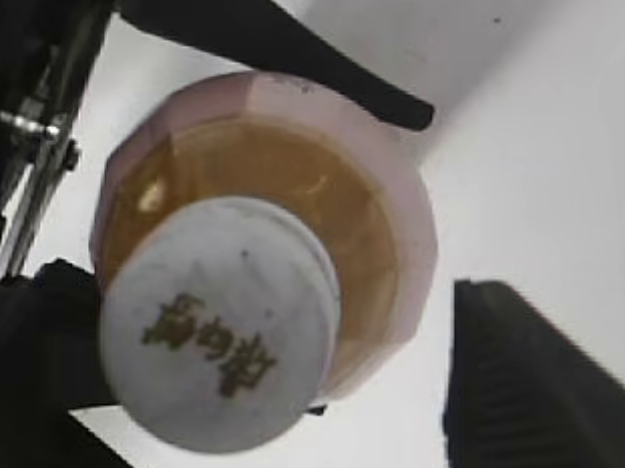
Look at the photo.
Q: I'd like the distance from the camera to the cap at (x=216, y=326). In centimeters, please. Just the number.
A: 11.5
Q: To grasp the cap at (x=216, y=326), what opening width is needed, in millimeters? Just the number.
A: 30
